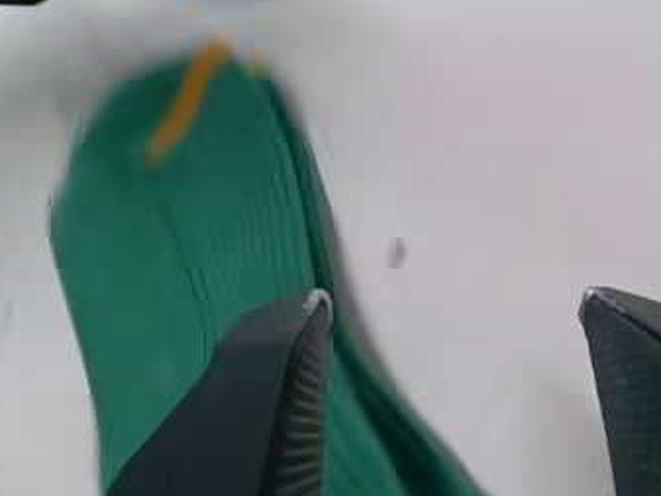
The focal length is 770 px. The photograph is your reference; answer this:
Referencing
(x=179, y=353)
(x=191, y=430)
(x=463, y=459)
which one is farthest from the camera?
(x=179, y=353)

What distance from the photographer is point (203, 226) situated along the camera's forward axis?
9.03 inches

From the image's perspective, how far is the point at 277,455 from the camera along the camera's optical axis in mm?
66

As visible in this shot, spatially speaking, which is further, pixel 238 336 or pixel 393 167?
pixel 393 167

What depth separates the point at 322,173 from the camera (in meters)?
0.22

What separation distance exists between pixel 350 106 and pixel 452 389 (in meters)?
0.09

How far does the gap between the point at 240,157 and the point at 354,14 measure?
57 millimetres

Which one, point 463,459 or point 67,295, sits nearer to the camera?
point 463,459

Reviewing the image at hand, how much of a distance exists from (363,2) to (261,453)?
0.20m

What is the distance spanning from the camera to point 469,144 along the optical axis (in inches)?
7.60

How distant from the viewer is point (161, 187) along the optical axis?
24.5 centimetres

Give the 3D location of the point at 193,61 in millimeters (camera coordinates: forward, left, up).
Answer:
(264, 46, 63)

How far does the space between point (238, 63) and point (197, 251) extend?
68mm

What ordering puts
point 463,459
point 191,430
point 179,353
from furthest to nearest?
point 179,353, point 463,459, point 191,430

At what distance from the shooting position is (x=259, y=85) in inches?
9.54

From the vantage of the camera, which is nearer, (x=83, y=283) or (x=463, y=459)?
(x=463, y=459)

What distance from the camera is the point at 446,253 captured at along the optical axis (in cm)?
18.2

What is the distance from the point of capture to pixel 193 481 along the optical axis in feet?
0.21

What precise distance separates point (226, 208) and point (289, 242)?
0.094 feet

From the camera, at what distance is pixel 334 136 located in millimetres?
221

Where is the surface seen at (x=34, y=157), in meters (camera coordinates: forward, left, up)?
(0.307, 0.114, 0.035)

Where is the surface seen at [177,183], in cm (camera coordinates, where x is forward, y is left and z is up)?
(24.2, 4.7, 2.0)

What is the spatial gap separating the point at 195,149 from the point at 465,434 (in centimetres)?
13.2
